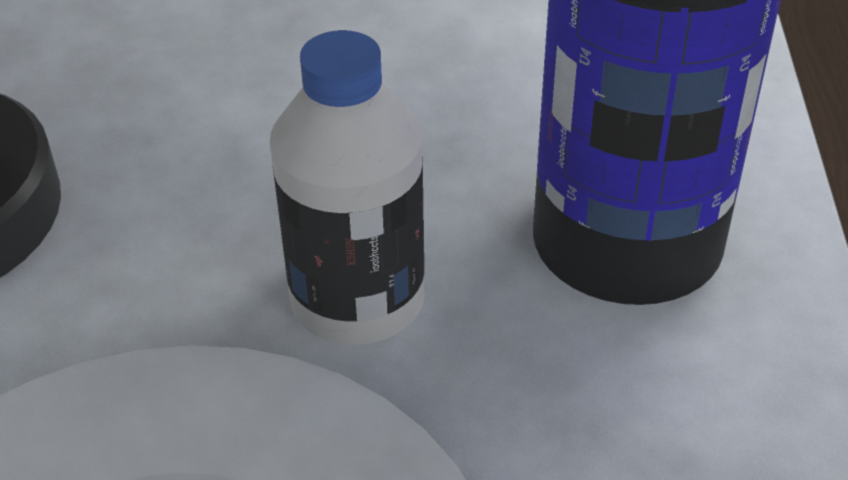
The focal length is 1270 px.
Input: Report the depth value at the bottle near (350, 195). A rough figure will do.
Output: 0.48 m
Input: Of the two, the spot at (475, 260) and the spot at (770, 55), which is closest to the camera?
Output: the spot at (475, 260)
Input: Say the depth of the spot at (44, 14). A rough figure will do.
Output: 0.72 m
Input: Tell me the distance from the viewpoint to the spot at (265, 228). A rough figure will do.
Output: 0.59 m
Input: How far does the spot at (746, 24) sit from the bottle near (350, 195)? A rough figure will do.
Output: 0.16 m
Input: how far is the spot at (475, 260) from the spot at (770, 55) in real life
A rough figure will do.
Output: 0.22 m
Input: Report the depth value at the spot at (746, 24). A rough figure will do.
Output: 0.46 m
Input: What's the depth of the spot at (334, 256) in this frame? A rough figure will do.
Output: 0.50 m
